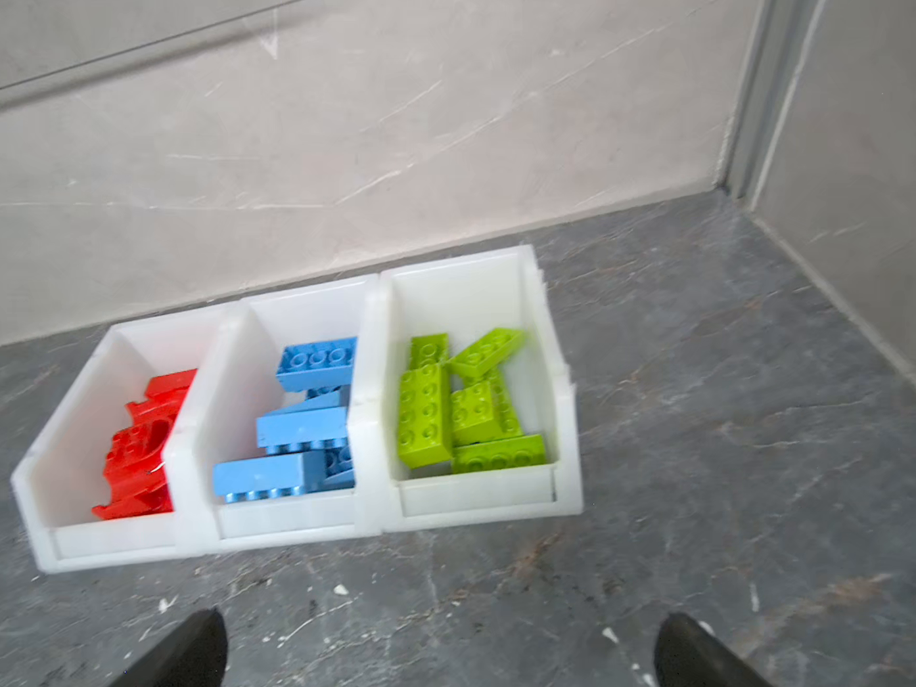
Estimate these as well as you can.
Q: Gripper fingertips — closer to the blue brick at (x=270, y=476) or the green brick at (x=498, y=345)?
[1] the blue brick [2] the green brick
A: [1]
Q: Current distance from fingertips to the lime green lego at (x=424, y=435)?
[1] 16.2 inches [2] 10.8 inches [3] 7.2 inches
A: [3]
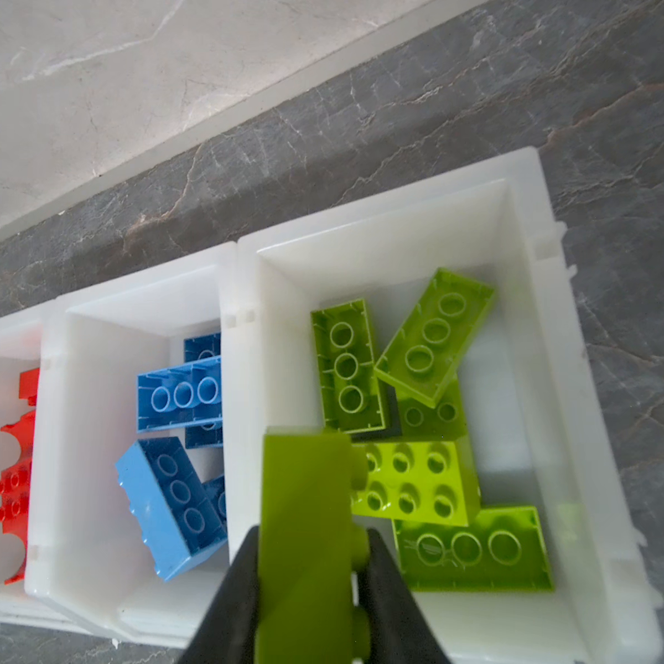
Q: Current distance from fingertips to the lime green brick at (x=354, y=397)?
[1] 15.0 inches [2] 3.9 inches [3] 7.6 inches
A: [2]
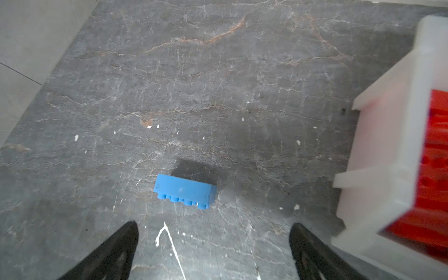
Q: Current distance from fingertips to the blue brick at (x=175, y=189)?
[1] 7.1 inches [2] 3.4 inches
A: [2]
